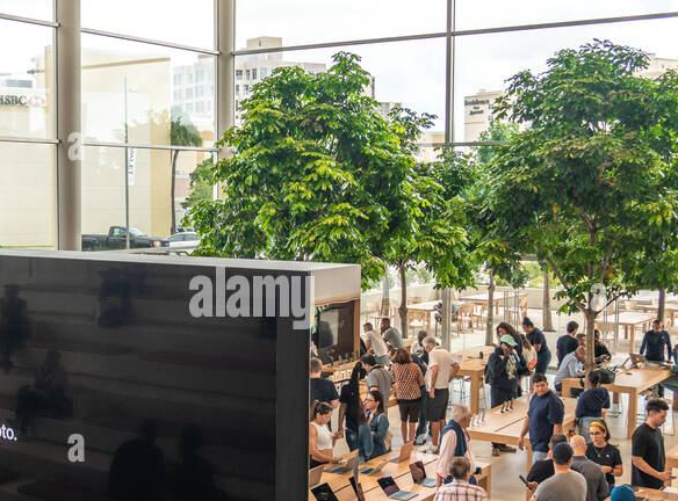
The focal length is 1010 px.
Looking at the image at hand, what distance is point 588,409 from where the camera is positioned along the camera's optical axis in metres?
11.2

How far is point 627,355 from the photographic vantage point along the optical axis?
19308 mm

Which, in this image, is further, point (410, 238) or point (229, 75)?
point (229, 75)

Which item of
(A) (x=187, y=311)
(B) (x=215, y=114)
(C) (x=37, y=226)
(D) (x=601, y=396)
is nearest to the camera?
(A) (x=187, y=311)

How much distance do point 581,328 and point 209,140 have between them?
8.64 meters

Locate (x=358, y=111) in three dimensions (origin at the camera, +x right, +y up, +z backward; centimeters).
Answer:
(24, 184, -1393)

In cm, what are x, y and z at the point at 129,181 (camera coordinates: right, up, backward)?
(-402, 131, -1929)

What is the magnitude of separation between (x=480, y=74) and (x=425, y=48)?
1207 mm

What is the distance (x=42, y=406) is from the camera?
288 inches

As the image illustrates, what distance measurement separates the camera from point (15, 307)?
749cm

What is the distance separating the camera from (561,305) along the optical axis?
1969 cm

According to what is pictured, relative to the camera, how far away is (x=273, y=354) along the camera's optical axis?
6182mm

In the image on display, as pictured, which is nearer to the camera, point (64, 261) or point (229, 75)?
point (64, 261)

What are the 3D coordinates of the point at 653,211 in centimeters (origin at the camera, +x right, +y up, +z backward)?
(365, 43, -1231)

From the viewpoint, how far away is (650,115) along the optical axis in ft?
42.4

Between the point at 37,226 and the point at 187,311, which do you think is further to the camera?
the point at 37,226

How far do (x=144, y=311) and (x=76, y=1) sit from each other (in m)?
12.5

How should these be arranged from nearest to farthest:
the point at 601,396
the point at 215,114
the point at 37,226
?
the point at 601,396 < the point at 37,226 < the point at 215,114

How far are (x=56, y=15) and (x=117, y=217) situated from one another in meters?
3.75

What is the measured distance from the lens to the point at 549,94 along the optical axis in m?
13.1

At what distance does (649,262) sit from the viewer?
1301 cm

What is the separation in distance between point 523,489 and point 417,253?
3976 mm

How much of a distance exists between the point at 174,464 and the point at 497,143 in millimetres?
13442
